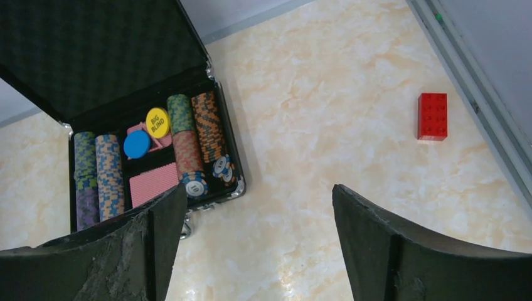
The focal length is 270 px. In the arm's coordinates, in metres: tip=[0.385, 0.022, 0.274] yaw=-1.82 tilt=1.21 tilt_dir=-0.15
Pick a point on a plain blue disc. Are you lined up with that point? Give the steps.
Plain blue disc: at (137, 143)
Going straight down, the gripper lands at: (308, 224)
Offset right in the image: about -0.281 m
Offset up in the image: about 0.135 m
Image right, in the arm's axes = (cos(yaw), sin(yaw)) = (cos(-1.82), sin(-1.82)) = (-0.247, -0.969)
Image up, in the arm's axes = (-sin(yaw), cos(yaw)) = (0.969, -0.247)
Move = offset right * image right + offset up * image up = -0.281 * (-0.247, -0.969) + 0.135 * (0.969, -0.247) = (0.200, 0.239) m
Target = tip + move = (0.385, 0.022) + (0.200, 0.239) = (0.585, 0.261) m
Distance to move = sqrt(0.200^2 + 0.239^2) = 0.312 m
Lined up (within 0.02 m)? 0.312 >= 0.02, so no
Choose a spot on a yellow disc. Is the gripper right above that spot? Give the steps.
Yellow disc: at (157, 118)
Going straight down, the gripper lands at: (308, 224)
Offset right in the image: about -0.237 m
Offset up in the image: about 0.171 m
Image right, in the arm's axes = (cos(yaw), sin(yaw)) = (cos(-1.82), sin(-1.82)) = (-0.247, -0.969)
Image up, in the arm's axes = (-sin(yaw), cos(yaw)) = (0.969, -0.247)
Move = offset right * image right + offset up * image up = -0.237 * (-0.247, -0.969) + 0.171 * (0.969, -0.247) = (0.224, 0.187) m
Target = tip + move = (0.385, 0.022) + (0.224, 0.187) = (0.609, 0.209) m
Distance to move = sqrt(0.224^2 + 0.187^2) = 0.292 m
Lined up (within 0.02 m)? 0.292 >= 0.02, so no
